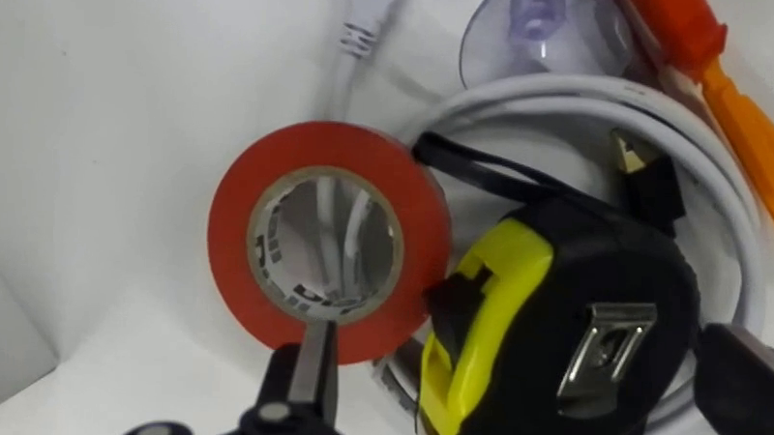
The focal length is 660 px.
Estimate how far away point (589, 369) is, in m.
0.165
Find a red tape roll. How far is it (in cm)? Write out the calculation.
Pixel: (313, 150)
Endpoints: (210, 214), (446, 266)
Size in pixels = sqrt((446 - 210)**2 + (266 - 214)**2) = 242 px
Real size ~ 6.6 cm
Distance from the camera = focal length * real size / size in pixels = 660 * 6.6 / 242 = 18.0 cm
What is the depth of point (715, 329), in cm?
15.1
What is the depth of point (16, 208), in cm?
21.3
